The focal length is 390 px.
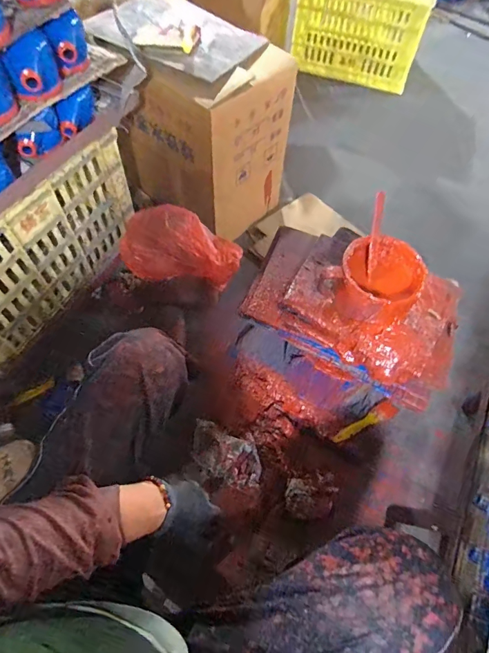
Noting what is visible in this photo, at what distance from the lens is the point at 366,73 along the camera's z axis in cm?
161.3

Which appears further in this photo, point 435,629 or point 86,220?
point 86,220

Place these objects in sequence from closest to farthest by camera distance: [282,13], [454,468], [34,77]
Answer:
[34,77], [454,468], [282,13]

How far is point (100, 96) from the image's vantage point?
0.82 m

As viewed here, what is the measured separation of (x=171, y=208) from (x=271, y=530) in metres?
0.71

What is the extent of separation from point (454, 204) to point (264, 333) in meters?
1.09

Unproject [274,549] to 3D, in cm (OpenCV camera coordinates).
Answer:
(6.0, 44.7, 77.4)

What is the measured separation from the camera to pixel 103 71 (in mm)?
715

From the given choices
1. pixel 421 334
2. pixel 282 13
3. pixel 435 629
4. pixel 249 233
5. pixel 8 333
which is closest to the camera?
pixel 435 629

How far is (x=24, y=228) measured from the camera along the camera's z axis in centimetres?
71.9

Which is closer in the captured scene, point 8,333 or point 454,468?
point 8,333

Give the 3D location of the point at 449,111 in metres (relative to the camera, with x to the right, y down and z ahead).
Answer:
(0.794, -0.834, 1.496)

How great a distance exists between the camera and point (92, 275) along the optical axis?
3.190 feet

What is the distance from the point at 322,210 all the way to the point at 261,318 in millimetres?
725

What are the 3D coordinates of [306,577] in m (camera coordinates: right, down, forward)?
(0.073, 0.296, 0.455)

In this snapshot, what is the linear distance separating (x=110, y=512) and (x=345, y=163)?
1.39m

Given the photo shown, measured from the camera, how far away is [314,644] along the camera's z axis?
404mm

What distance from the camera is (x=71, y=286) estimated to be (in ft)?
2.99

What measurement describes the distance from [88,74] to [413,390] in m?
0.81

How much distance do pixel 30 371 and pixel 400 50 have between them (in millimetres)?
1736

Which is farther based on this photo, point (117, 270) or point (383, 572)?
point (117, 270)

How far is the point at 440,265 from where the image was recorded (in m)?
1.53

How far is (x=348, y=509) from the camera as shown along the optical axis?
0.83 metres
